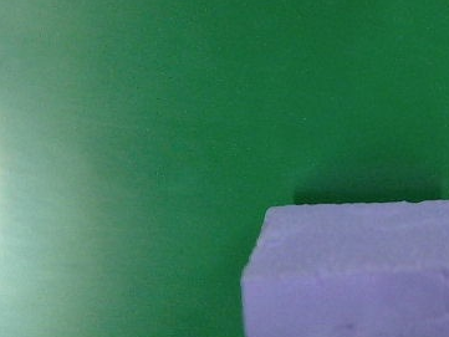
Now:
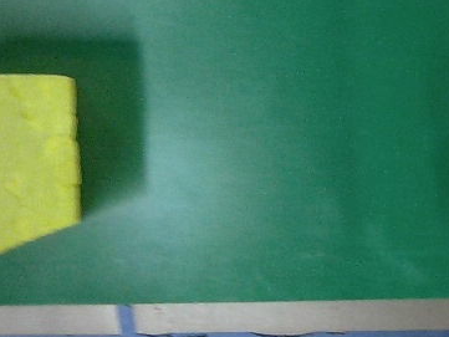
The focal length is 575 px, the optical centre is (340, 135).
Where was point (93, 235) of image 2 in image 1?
out of view
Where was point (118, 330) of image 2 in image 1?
out of view
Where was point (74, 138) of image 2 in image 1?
out of view
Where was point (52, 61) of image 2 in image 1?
out of view
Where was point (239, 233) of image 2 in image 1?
out of view
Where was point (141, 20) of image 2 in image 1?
out of view
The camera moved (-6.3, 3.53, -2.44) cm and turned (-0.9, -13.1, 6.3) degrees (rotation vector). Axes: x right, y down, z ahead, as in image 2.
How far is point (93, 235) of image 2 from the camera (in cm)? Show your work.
Same point in image 1: out of view, so can't triangulate
Depth by eye ≈ 24.1 cm
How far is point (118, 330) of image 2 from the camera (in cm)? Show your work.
Same point in image 1: out of view, so can't triangulate
Depth by eye ≈ 33.2 cm
